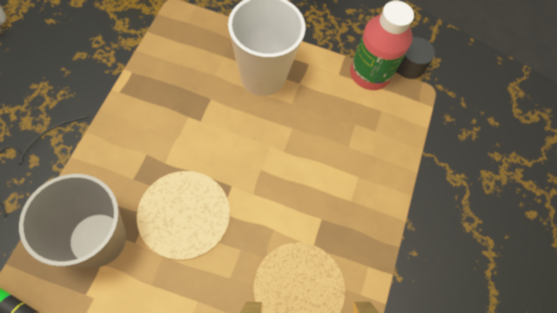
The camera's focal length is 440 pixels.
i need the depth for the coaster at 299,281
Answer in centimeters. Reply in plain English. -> Seen from the camera, the coaster at 299,281 lies at a depth of 42.4 cm.
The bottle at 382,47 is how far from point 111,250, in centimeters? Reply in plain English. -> As the crow flies, point 111,250 to the bottle at 382,47 is 32.5 cm.
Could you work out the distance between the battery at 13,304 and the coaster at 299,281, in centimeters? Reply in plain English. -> A straight line from the battery at 13,304 to the coaster at 299,281 would be 25.3 cm long.
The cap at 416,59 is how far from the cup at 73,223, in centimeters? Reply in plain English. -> The vector from the cup at 73,223 to the cap at 416,59 has a length of 40.1 cm.
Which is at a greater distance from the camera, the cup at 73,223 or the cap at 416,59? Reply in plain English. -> Ranking the cup at 73,223 and the cap at 416,59 by depth, the farther comes out as the cap.
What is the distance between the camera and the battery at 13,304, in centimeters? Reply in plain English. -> The distance between the camera and the battery at 13,304 comes out to 38.5 cm.
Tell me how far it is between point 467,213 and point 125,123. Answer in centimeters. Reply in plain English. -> The distance of point 467,213 from point 125,123 is about 37.8 cm.
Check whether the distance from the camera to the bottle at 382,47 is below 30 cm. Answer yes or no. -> no
